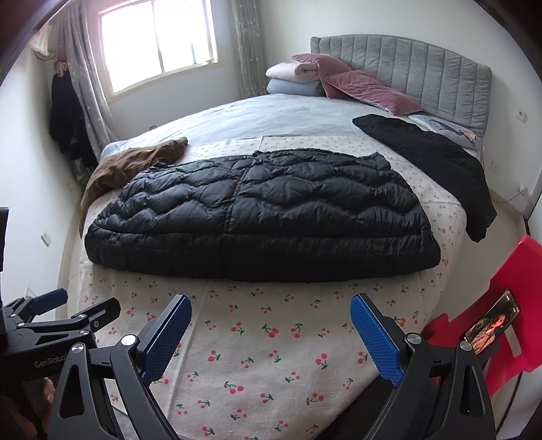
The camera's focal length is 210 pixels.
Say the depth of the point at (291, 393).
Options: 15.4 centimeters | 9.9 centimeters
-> 15.4 centimeters
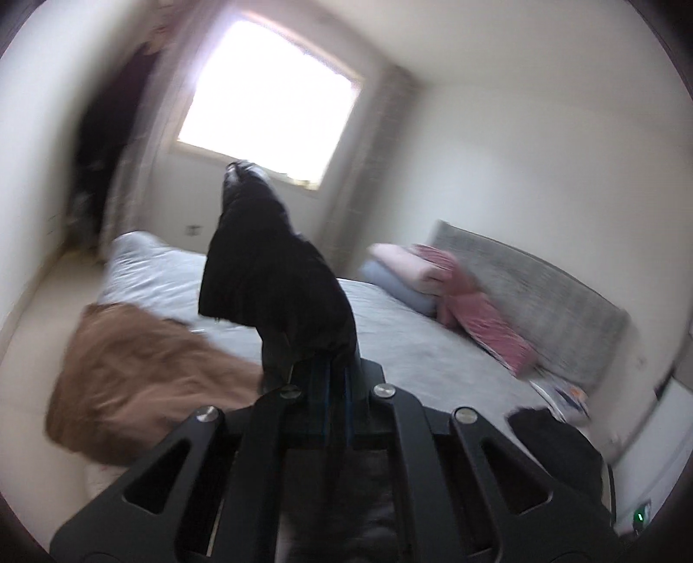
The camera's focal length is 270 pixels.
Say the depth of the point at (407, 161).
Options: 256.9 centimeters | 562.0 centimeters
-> 256.9 centimeters
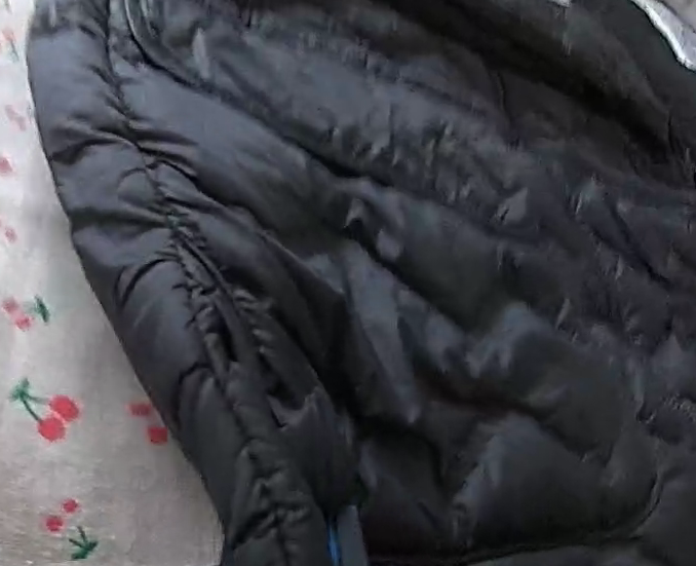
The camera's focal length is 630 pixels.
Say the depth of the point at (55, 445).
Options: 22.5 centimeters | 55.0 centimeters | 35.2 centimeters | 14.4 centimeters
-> 14.4 centimeters
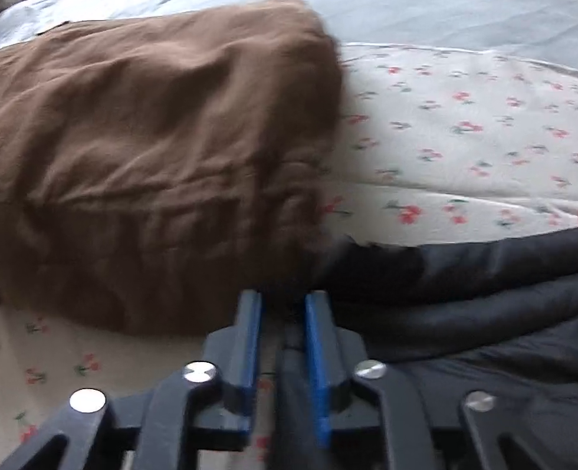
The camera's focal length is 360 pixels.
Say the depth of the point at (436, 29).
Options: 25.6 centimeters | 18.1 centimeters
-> 25.6 centimeters
